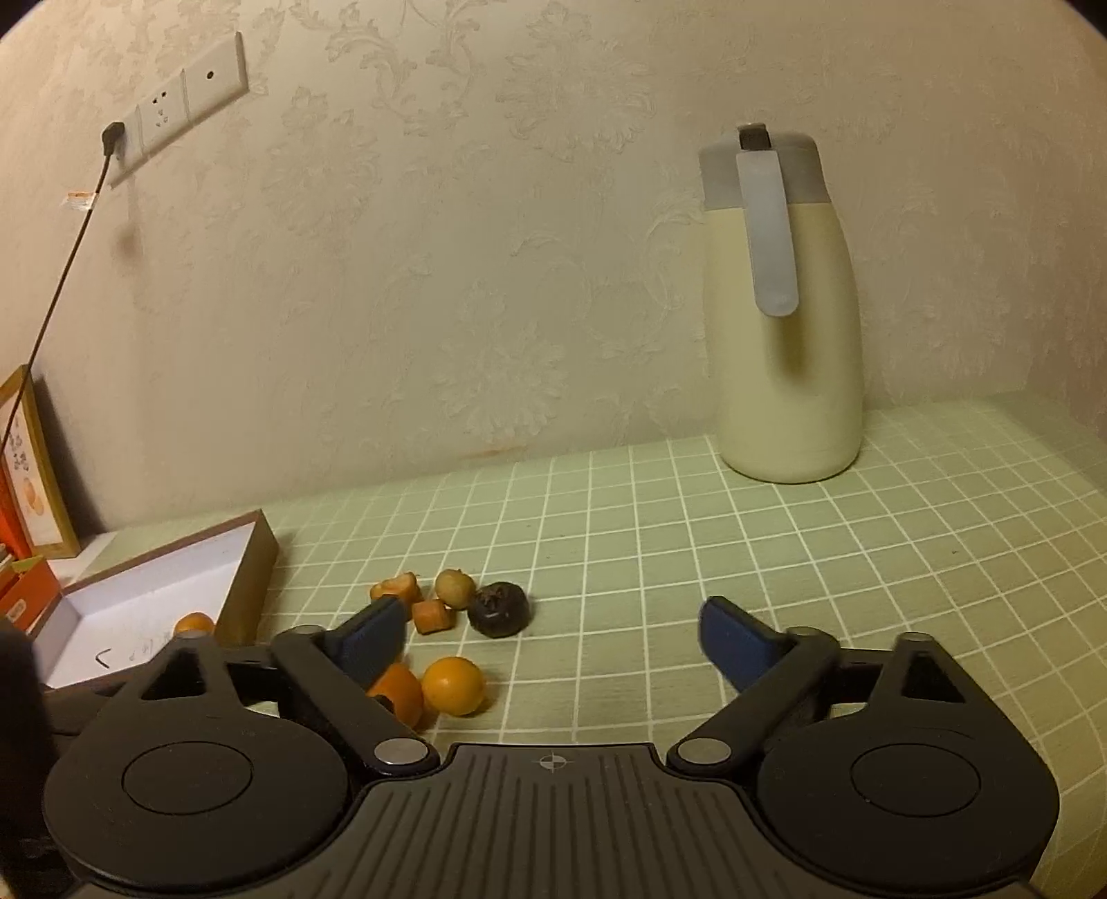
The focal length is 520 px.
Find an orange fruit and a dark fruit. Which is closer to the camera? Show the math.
Orange fruit: at (451, 682), depth: about 25.0 cm
Dark fruit: at (497, 610), depth: about 30.7 cm
Comparison: 25.0 < 30.7
Closer to the camera: orange fruit
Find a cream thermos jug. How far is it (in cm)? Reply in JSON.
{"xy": [778, 238], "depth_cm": 26.9}
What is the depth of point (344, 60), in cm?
36.4
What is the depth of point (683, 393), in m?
0.506
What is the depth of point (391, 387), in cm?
53.0
